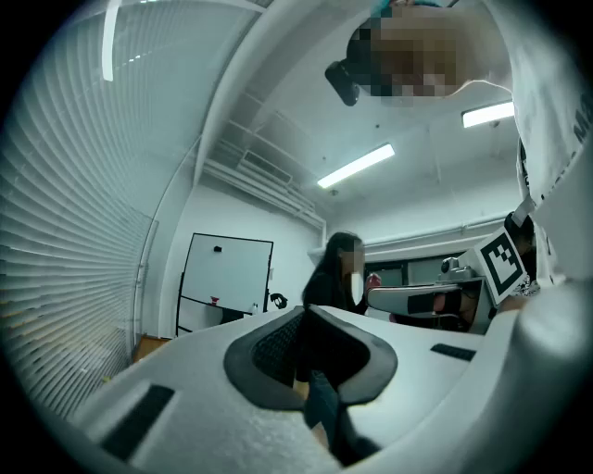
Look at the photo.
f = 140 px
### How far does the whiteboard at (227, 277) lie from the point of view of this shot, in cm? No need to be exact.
159

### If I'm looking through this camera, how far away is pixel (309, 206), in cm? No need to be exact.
316

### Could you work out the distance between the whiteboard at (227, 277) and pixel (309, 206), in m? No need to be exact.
2.28

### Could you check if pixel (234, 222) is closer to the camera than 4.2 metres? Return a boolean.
true

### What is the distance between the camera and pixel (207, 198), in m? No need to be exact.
2.17

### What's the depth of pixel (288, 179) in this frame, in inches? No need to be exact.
94

